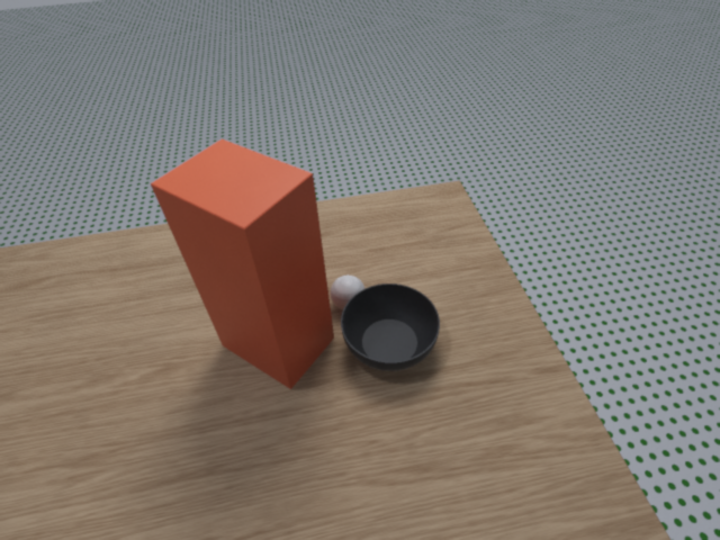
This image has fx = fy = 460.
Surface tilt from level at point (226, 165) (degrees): 0
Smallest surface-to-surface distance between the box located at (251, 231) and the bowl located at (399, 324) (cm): 1
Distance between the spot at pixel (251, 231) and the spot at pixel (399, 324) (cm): 26
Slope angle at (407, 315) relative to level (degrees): 43
